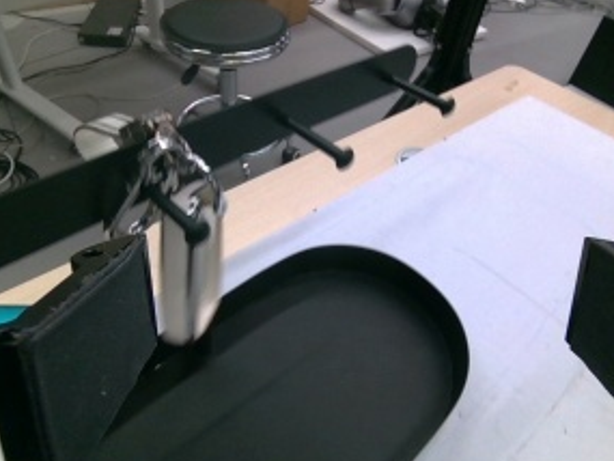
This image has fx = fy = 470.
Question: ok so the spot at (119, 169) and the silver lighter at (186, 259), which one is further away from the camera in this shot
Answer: the silver lighter at (186, 259)

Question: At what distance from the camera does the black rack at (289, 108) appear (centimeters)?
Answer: about 20.1 cm

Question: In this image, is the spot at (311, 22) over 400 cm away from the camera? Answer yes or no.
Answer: no

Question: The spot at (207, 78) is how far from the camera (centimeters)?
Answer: about 183.2 cm

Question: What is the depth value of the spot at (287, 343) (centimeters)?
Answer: about 32.6 cm

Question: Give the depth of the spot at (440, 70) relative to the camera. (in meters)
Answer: about 1.436 m

